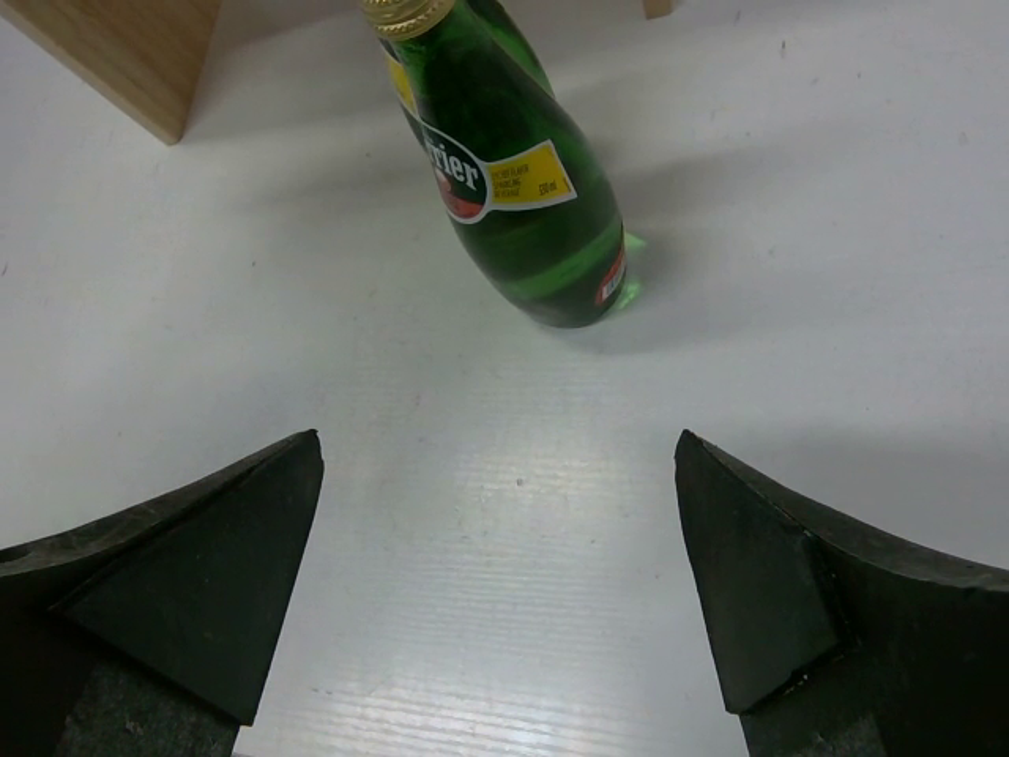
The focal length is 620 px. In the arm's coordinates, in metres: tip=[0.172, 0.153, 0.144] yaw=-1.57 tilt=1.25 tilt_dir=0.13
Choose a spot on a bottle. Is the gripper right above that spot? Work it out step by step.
Bottle: pixel (530, 204)
Where the gripper would land: (621, 520)
Offset right in the picture ≈ -0.006 m
Offset up in the picture ≈ 0.099 m
Picture right, in the arm's axes = (cos(yaw), sin(yaw)) = (cos(-1.57), sin(-1.57)) = (0.001, -1.000)
Picture up, in the arm's axes = (-sin(yaw), cos(yaw)) = (1.000, 0.001)
Move = offset right · picture right + offset up · picture up = -0.006 · (0.001, -1.000) + 0.099 · (1.000, 0.001) = (0.099, 0.006) m
Target = tip + move = (0.172, 0.153) + (0.099, 0.006) = (0.271, 0.159) m
Distance to move = √(0.099² + 0.006²) = 0.099 m
Lined up (within 0.02 m)? 0.099 ≥ 0.02, so no
